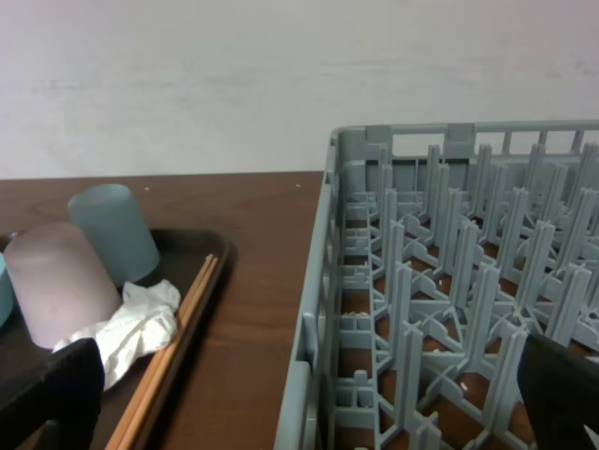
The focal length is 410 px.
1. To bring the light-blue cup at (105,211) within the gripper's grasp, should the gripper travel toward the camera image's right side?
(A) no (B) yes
A
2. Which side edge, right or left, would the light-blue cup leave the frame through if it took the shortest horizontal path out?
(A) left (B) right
A
